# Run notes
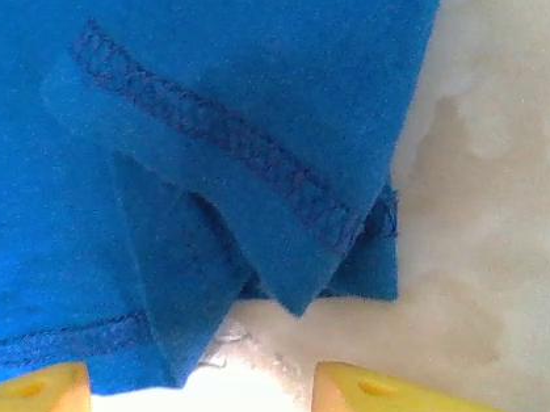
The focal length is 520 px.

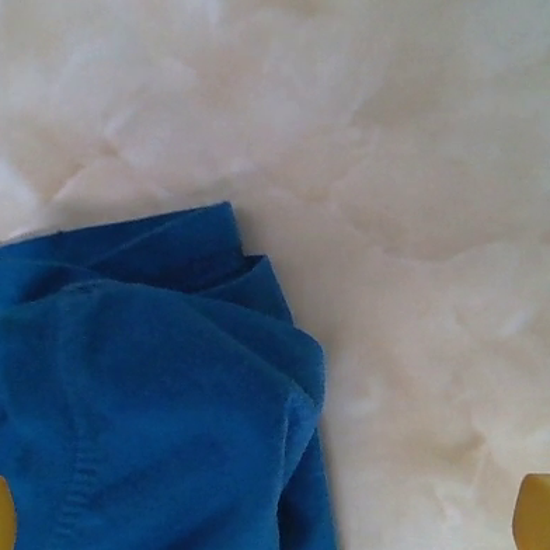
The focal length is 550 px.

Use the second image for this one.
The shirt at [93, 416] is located 2 in from the end effector's fingertips.
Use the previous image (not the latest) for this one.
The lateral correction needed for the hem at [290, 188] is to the right.
